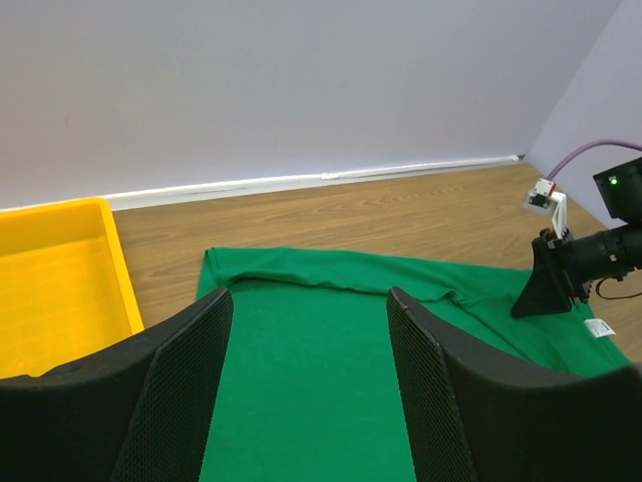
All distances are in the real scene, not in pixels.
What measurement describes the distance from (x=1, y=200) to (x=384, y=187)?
0.630 meters

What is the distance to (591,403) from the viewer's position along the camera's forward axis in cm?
4.1

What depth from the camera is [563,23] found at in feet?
2.465

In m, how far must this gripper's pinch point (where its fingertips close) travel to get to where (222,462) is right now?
0.319

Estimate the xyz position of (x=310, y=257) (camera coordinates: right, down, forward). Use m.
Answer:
(-0.021, 0.017, 0.593)

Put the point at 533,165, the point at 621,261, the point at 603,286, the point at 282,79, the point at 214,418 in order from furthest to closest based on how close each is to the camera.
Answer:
the point at 533,165
the point at 603,286
the point at 282,79
the point at 621,261
the point at 214,418

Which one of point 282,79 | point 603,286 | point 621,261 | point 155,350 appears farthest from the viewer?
point 603,286

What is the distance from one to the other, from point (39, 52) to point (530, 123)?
952mm

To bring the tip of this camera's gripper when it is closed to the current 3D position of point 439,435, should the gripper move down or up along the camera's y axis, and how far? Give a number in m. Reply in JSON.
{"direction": "down", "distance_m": 0.025}

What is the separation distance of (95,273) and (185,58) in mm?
314

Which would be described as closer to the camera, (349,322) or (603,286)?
(349,322)

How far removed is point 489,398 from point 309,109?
66.5cm

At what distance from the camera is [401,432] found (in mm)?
435

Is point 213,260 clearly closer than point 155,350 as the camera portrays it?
No

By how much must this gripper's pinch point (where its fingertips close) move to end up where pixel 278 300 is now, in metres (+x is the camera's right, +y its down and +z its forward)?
(-0.056, 0.057, 0.382)

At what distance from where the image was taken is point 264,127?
0.660 m

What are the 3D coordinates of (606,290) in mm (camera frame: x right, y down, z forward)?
(485, 76, 668)

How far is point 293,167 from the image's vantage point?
29.34 inches

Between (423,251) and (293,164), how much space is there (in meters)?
0.290

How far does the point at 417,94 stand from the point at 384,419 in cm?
57.4

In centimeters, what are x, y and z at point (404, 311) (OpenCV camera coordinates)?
(2.5, 2.0, 12.0)

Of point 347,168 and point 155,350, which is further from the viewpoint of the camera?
point 347,168

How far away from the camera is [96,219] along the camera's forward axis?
1.747 ft

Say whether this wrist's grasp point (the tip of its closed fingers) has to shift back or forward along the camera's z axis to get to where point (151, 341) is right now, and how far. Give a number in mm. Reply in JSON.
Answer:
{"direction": "back", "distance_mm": 58}

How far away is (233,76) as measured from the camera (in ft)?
1.906

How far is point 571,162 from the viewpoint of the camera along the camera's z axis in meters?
0.899

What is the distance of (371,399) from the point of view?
1.498ft
